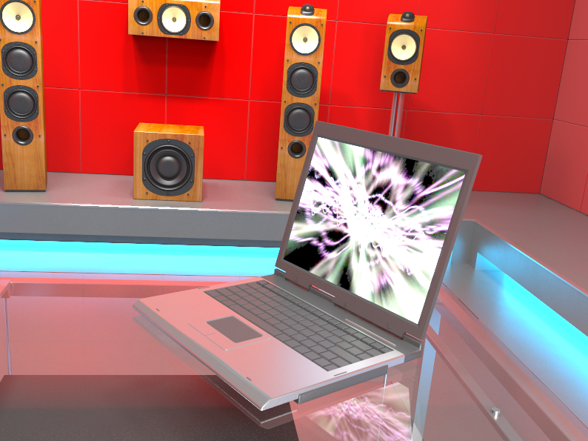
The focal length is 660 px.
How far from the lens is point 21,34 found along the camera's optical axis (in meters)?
3.25

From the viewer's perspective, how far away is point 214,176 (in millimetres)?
4125

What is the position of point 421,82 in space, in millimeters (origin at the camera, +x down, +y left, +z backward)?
(-863, -801, -4152)

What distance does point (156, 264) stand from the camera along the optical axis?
3.26 m

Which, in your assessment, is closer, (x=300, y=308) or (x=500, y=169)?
(x=300, y=308)

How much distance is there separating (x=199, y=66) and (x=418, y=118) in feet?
4.61

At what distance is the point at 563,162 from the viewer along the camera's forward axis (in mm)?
4200

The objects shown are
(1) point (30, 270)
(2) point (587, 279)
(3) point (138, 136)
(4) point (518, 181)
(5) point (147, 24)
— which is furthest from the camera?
(4) point (518, 181)

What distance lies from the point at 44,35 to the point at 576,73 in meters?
3.19

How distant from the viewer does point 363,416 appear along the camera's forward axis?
0.75 m

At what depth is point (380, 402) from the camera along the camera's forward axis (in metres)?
0.79

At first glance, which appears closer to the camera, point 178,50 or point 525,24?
point 178,50

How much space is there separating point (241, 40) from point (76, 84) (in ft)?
3.29

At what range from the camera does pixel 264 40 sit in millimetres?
3951

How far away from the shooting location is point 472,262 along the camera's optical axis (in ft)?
11.8

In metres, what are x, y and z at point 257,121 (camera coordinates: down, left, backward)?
(-0.61, 0.23, -4.07)

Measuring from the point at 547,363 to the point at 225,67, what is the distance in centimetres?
248

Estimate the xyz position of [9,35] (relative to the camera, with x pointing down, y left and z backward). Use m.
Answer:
(-0.90, 1.39, -3.24)

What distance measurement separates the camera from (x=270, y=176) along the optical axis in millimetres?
4176

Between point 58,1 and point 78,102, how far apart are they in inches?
22.1

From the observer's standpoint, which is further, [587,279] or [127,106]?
[127,106]

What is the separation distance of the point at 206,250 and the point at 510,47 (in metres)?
2.31

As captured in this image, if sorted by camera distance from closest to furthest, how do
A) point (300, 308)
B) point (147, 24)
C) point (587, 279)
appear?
point (300, 308)
point (587, 279)
point (147, 24)
